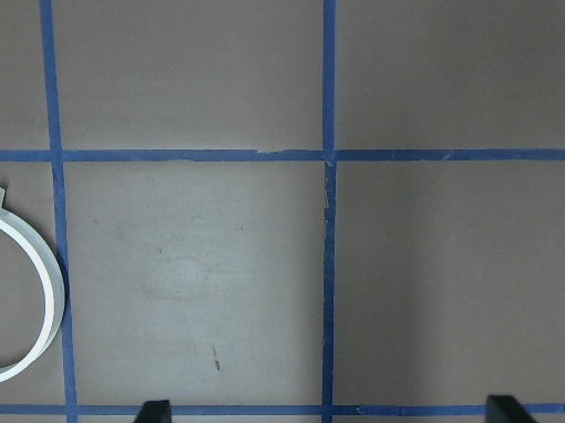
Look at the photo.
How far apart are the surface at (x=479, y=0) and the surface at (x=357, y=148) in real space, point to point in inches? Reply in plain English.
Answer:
Around 6.3 inches, point to point.
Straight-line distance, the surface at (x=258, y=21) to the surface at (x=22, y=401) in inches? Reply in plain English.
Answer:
Looks like 16.1 inches.
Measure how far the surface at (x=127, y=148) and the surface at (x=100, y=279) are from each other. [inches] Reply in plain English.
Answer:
Estimated: 4.8 inches.
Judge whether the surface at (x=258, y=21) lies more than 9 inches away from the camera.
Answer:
Yep.
